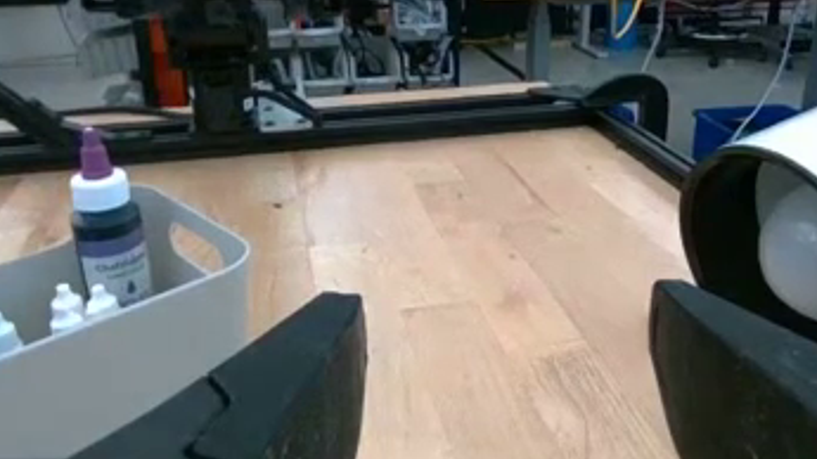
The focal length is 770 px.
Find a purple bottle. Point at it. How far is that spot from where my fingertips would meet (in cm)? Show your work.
Where the fingertips would meet: pixel (513, 307), depth ≈ 10.9 cm
Purple bottle: pixel (105, 221), depth ≈ 36.2 cm
Forward = object depth - fingertip depth = 36.2 - 10.9 = 25.3 cm
Right of the fingertips ≈ -16.8 cm
Down from the fingertips ≈ 0.2 cm
Straight-line distance = √(forward² + right² + down²) = √(25.3² + (-16.8)² + 0.2²) = 30.4 cm
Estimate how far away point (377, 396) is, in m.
0.377
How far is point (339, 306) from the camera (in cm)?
9.4
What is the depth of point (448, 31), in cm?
216.8
